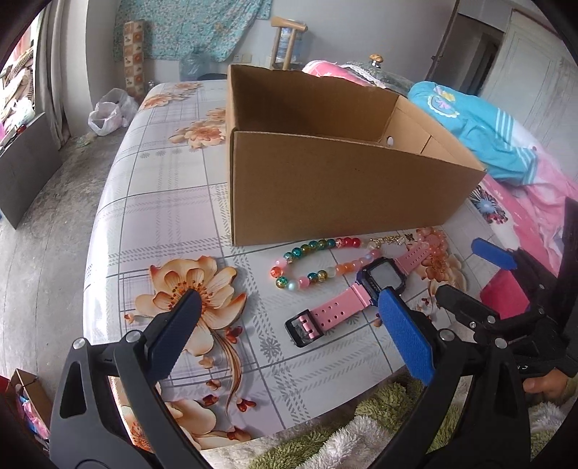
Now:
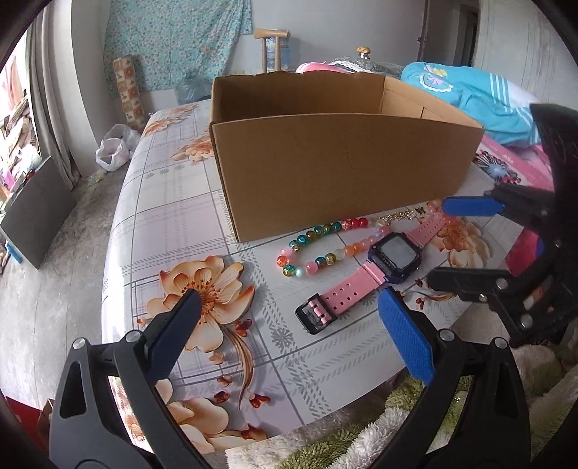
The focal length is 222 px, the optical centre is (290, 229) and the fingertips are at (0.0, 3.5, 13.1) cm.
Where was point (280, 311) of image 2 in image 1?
[270, 322]
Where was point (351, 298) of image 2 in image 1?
[337, 317]
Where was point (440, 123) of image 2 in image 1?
[449, 163]
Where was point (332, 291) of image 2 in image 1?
[321, 308]
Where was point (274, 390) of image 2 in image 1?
[259, 396]
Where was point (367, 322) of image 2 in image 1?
[349, 340]
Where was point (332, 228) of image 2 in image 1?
[326, 245]
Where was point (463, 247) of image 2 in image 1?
[443, 278]
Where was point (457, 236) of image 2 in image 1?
[440, 267]
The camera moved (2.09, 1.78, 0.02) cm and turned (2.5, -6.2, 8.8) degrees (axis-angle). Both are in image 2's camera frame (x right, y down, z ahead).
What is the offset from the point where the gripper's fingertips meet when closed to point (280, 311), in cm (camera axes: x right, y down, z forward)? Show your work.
Same point in image 1: (270, 322)
Lens distortion: small
With the camera's turn undone = (270, 322) rotated by (-2.5, 6.2, -8.8) degrees = (309, 334)
Disparity in x = 309 - 280 = 29 px
Pixels from centre = 309 - 290 = 19 px
Depth = (focal length * move right - pixels from centre * move ahead) / disparity = (222 * 2.09 - 19 * 0.02) / 29 = (463.98 - 0.38) / 29 = 463.6 / 29 = 16.0 cm
Right of the camera ≈ -0.8 cm
Down from the camera ≈ 6.2 cm
From the fingertips = (right, down, depth) - fingertips = (-0.8, 6.2, 16.0) - (0.0, 3.5, 13.1) = (-0.8, 2.7, 2.9) cm
Between the fingers? no
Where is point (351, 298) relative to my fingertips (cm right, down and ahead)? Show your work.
Same point in image 1: (337, 317)
Lens distortion: too large to triangulate
Depth ≈ 15.7 cm
Right of the camera ≈ 4.5 cm
Down from the camera ≈ 5.2 cm
From the fingertips = (right, down, depth) - fingertips = (4.5, 5.2, 15.7) - (0.0, 3.5, 13.1) = (4.5, 1.7, 2.6) cm
Between the fingers? no
